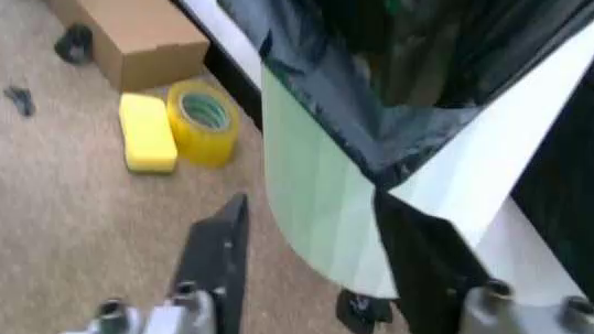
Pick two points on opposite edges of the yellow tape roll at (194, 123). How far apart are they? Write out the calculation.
True size ~ 11.4 cm
Edge pixels: (171, 123), (238, 123)
Size in the image = 238 - 171 = 67 px
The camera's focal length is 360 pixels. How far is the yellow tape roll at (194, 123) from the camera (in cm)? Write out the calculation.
Depth = focal length * true size / size in the image = 360 * 11.4 / 67 = 61.3 cm
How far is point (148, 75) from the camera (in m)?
0.615
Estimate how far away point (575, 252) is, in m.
0.382
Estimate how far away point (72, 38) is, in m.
0.583
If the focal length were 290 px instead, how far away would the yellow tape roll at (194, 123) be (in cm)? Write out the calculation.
Depth = focal length * true size / size in the image = 290 * 11.4 / 67 = 49.3 cm
